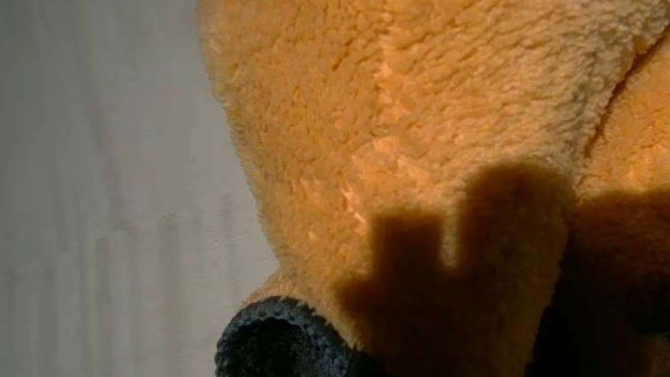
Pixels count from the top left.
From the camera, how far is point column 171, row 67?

0.172 metres

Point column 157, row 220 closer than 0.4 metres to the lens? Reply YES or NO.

YES

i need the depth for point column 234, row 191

0.156 metres

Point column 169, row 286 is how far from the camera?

0.161 metres

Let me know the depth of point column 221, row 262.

0.155 metres

